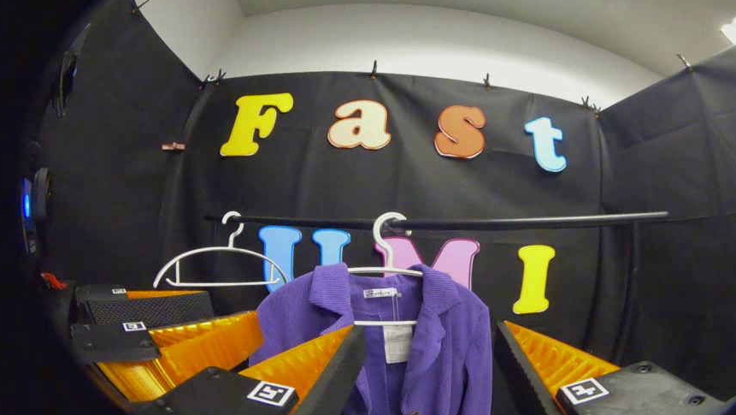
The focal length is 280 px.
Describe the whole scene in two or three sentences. A purple jacket hangs from a white hanger on a black horizontal rail, with an empty white hanger to its left. Behind them, large colourful letters spelling "Fast UMI" are attached to a black fabric backdrop. Gripper fingers with orange ribbed surfaces and black-and-white square markers reach in from the bottom of the view.
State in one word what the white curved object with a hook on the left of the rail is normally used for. Hanging
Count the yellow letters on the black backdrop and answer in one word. Two
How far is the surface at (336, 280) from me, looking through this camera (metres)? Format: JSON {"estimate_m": 0.345}
